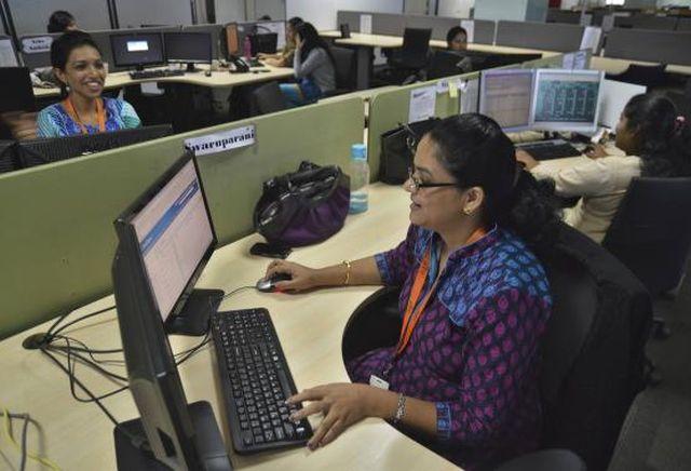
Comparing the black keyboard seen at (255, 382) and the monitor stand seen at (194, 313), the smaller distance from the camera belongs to the black keyboard.
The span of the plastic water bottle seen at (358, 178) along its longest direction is 0.8 ft.
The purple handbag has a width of 1.1 ft.
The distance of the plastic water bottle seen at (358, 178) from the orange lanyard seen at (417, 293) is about 3.1 ft.
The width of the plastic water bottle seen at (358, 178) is 0.2 ft.
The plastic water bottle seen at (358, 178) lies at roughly 8.8 ft from the camera.
